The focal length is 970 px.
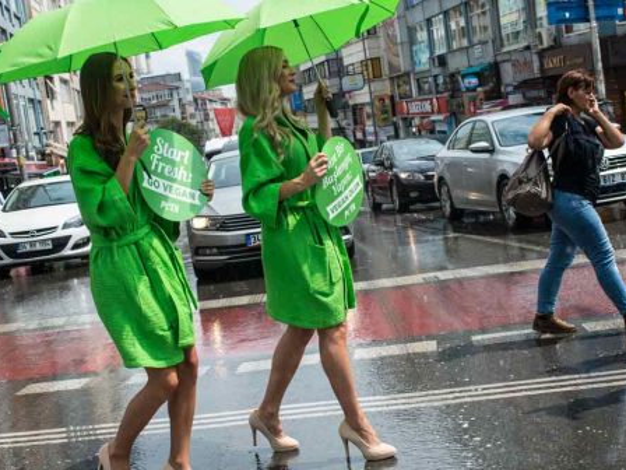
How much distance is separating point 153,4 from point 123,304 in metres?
1.25

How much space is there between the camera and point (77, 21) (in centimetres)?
396

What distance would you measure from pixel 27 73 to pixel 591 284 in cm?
560

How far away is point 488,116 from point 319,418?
32.1 ft

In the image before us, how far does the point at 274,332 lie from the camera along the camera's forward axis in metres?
8.02

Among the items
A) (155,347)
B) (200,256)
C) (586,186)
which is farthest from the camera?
(200,256)

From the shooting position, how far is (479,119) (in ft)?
47.3

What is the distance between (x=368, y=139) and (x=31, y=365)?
214 ft

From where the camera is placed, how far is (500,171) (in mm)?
13310

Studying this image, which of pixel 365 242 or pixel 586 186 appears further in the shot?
pixel 365 242

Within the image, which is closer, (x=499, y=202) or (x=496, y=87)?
(x=499, y=202)

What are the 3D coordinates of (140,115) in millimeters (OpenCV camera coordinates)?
(-724, -502, 4035)

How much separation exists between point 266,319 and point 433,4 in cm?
4440

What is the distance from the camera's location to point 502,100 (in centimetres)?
4235

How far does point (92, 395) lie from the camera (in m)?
6.38

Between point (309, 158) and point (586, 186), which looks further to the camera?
point (586, 186)

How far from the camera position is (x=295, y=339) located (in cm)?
441

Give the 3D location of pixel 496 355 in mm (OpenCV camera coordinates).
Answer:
(1150, 759, 6159)

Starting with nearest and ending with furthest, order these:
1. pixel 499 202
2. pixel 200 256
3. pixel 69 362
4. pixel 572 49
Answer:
pixel 69 362
pixel 200 256
pixel 499 202
pixel 572 49

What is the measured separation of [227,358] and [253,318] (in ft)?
5.58

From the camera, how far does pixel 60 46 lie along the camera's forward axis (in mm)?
3829

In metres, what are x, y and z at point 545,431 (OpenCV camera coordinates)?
(1.07, 0.91, 4.54)

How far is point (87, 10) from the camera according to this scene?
399 centimetres
